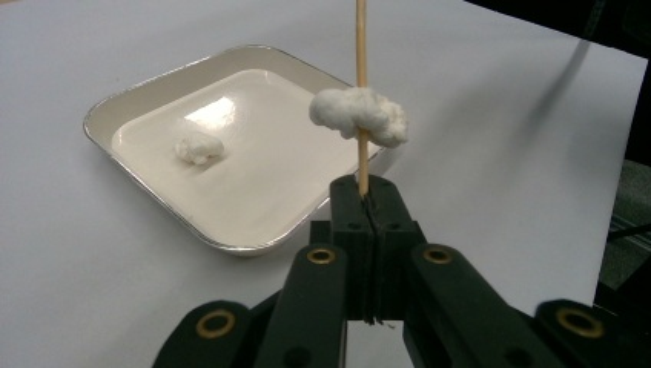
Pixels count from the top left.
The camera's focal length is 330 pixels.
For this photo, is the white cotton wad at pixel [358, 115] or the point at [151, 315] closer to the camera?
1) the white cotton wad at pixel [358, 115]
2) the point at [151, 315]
1
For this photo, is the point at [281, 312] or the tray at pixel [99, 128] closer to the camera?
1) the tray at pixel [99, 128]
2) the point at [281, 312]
2
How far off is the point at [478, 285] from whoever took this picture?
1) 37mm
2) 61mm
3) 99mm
2
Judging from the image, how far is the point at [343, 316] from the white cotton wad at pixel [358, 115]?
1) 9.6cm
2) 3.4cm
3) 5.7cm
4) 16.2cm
3
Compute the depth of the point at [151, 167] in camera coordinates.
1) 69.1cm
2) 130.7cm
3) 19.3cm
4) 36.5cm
3
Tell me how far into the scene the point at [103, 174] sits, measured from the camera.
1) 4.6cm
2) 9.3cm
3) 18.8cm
3
